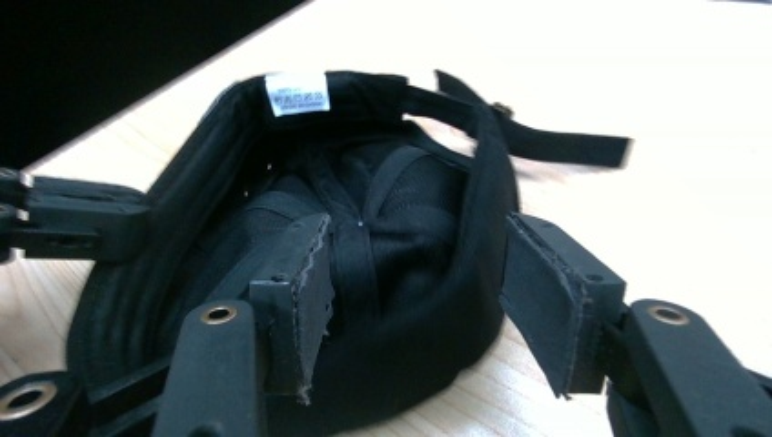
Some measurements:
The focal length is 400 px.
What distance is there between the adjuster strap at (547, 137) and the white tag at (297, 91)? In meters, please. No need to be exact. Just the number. 0.13
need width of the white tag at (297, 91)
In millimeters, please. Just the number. 20
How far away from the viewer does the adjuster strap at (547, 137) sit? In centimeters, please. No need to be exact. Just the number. 21
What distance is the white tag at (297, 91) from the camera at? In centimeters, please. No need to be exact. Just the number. 20
